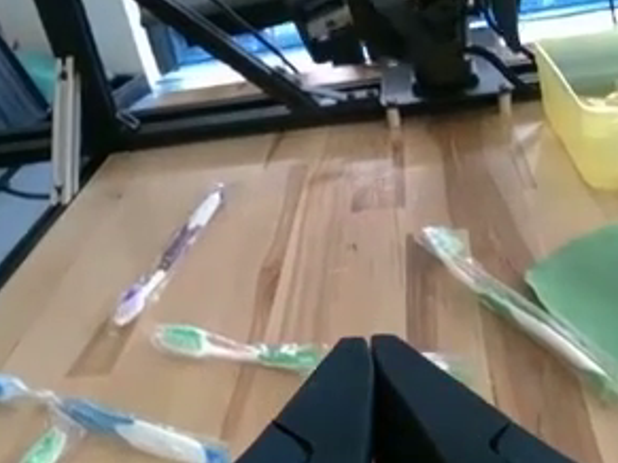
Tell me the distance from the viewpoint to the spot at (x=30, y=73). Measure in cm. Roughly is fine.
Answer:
341 centimetres.
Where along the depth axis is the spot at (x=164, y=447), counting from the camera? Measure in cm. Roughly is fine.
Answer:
35 centimetres.
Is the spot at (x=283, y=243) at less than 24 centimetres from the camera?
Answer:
No.
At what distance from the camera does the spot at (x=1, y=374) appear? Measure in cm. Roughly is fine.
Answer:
43 centimetres.
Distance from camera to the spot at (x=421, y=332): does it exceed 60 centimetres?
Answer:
No.
